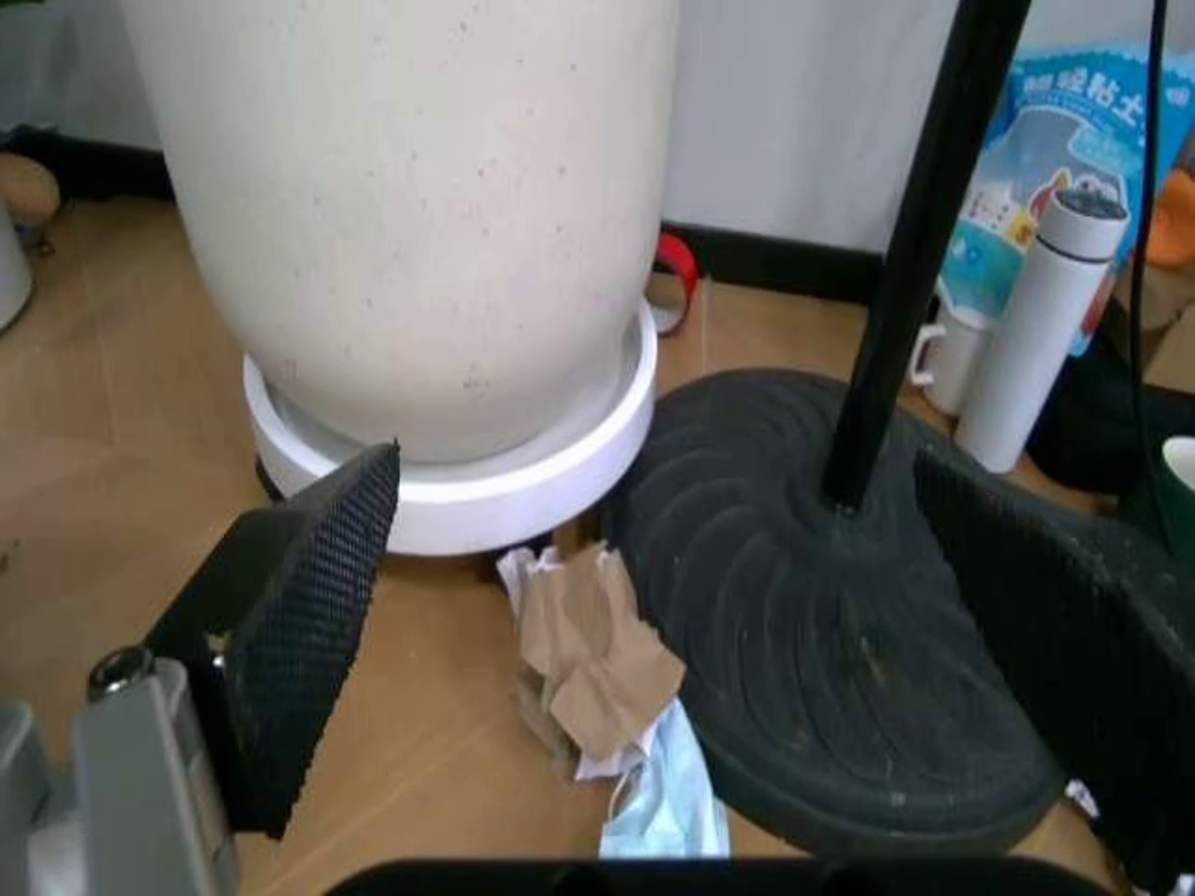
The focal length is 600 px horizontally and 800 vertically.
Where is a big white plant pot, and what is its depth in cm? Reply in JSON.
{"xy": [430, 224], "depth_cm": 35.8}
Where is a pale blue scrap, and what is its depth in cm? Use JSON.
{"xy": [663, 807], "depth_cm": 39.4}
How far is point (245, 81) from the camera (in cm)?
32.9
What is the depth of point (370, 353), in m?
0.404
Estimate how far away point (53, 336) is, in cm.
75.1
